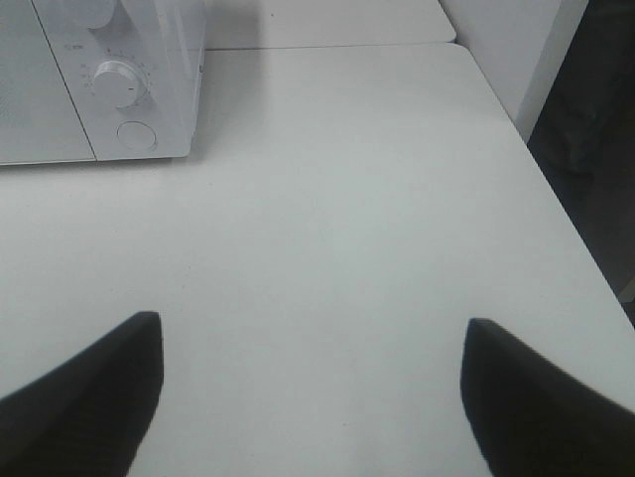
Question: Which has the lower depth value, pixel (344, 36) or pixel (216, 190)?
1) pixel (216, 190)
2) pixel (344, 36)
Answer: 1

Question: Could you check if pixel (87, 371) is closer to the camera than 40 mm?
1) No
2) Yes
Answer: 1

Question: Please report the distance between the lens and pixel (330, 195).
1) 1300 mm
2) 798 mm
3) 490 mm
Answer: 3

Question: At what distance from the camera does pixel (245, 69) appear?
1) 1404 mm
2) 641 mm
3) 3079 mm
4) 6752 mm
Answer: 2

